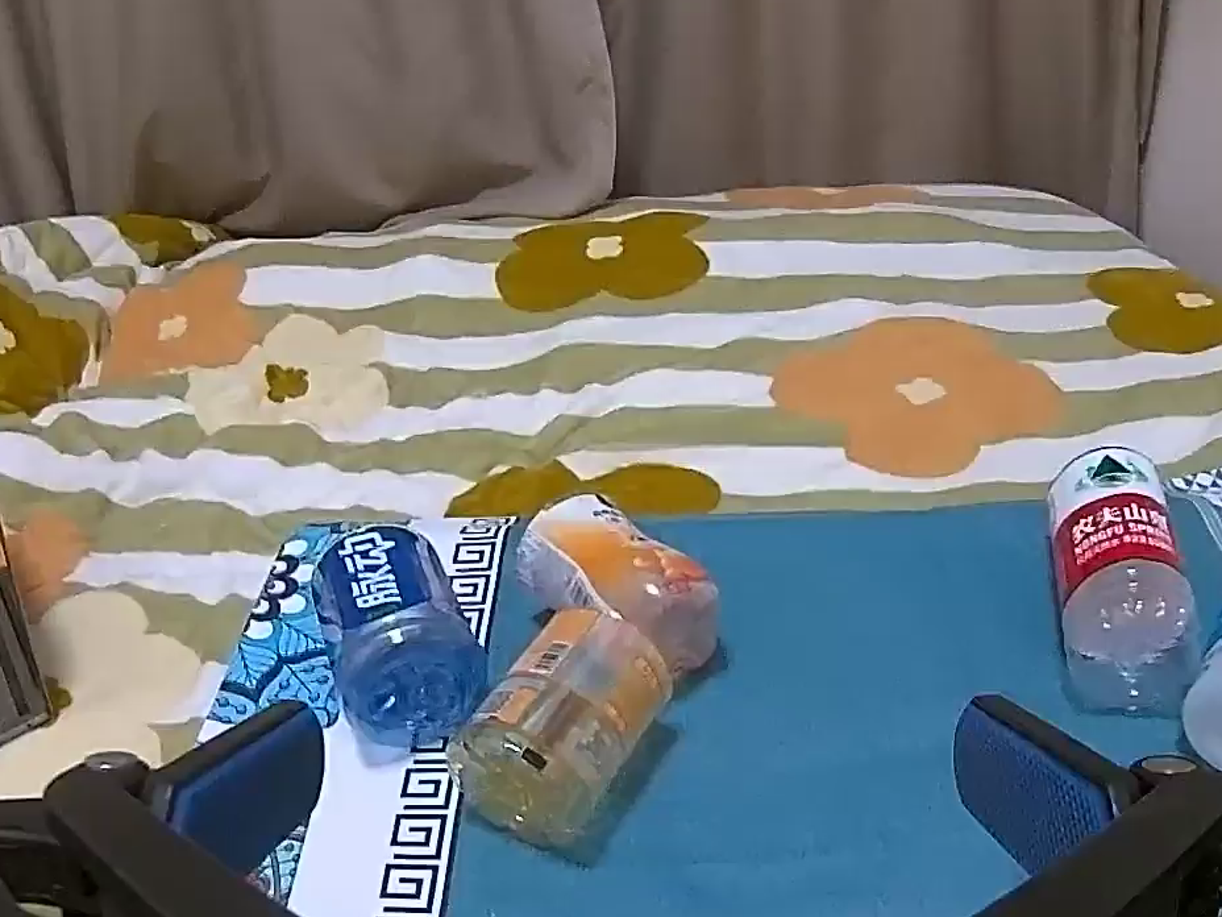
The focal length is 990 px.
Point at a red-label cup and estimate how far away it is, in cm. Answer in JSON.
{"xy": [1121, 586], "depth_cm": 38.6}
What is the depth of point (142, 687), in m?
0.70
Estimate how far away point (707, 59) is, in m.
1.43
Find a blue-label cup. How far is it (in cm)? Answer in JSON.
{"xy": [397, 626], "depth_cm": 39.1}
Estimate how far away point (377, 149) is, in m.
1.43
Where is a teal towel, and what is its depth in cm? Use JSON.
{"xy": [831, 837], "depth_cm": 36.3}
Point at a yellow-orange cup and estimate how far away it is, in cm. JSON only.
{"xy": [561, 731], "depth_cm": 34.8}
